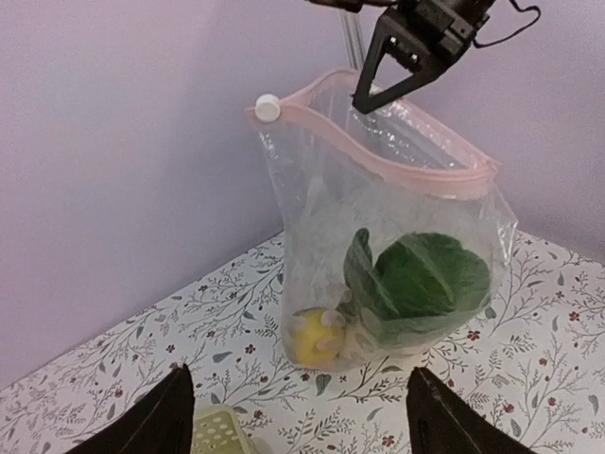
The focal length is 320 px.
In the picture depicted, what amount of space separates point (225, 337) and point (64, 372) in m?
0.343

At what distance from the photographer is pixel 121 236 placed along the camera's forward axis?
523 mm

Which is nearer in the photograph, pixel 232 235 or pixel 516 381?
pixel 516 381

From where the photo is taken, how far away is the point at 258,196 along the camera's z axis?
2.199ft

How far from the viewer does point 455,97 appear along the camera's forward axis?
56.5 centimetres

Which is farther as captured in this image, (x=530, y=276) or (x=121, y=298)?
(x=121, y=298)

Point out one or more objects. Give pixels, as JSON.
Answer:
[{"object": "white slider", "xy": [268, 107]}, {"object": "green bok choy", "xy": [425, 284]}, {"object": "bag", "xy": [378, 246]}]

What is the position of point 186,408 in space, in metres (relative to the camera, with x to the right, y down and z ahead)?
(-0.035, 0.058, 0.086)

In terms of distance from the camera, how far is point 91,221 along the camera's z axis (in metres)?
0.482

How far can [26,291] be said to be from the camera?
1.412ft

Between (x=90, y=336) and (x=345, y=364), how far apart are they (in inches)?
19.84

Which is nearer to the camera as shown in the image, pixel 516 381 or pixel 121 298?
pixel 516 381

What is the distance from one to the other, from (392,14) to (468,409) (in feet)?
0.852

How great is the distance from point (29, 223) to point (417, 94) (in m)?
0.796

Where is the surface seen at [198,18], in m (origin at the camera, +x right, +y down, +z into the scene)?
(-0.180, -0.365, 0.480)

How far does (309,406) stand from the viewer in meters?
0.348

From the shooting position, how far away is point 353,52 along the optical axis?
0.688 m

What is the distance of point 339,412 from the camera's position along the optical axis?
331 millimetres
